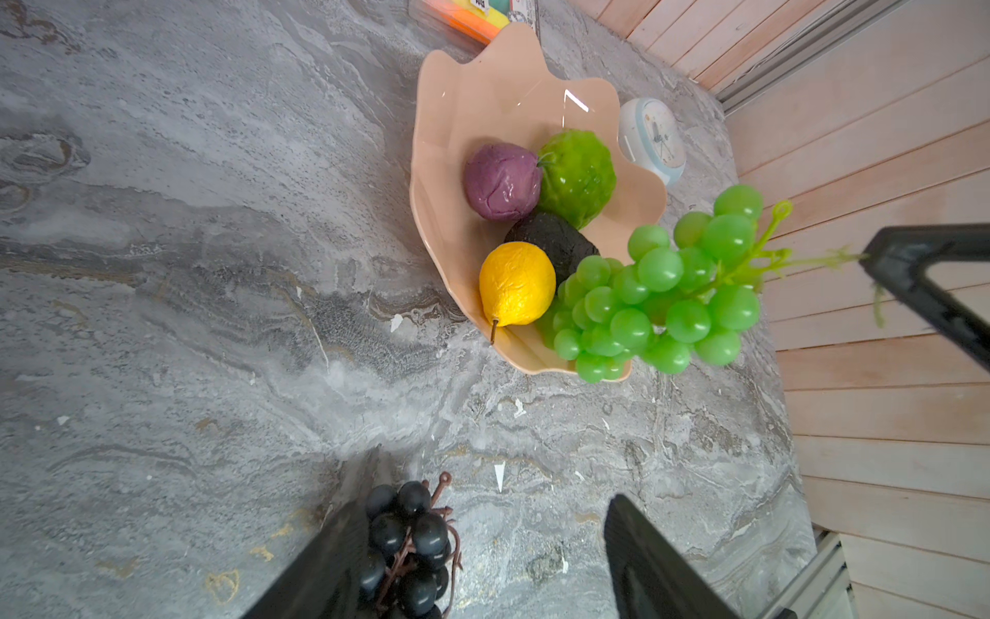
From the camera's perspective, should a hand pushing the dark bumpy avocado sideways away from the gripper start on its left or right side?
left

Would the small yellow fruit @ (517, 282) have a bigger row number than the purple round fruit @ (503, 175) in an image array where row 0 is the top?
yes

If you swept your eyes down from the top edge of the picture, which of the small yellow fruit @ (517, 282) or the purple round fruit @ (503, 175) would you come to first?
the purple round fruit

